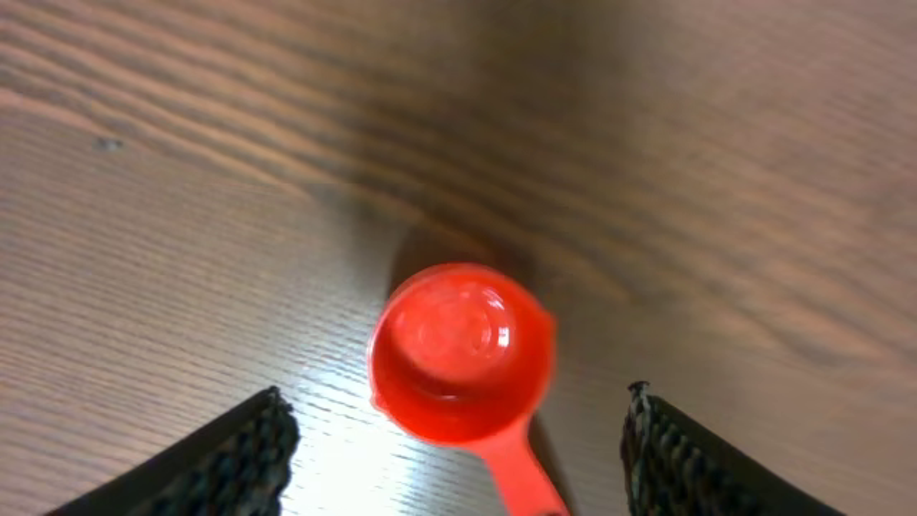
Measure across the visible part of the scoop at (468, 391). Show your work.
Actual size ≈ 6.1 cm
Opposite edges: (372, 399), (548, 386)
Apparent size = √((548 − 372)² + (399 − 386)²) = 176 px
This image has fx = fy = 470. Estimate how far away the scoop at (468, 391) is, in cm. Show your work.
Depth = focal length × actual size ÷ apparent size = 470 × 6.1 ÷ 176 = 16.3 cm
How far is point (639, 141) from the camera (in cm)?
19.0
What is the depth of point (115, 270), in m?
0.179
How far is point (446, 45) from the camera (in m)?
0.183
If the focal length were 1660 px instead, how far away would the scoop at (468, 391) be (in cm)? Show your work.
Depth = focal length × actual size ÷ apparent size = 1660 × 6.1 ÷ 176 = 57.5 cm
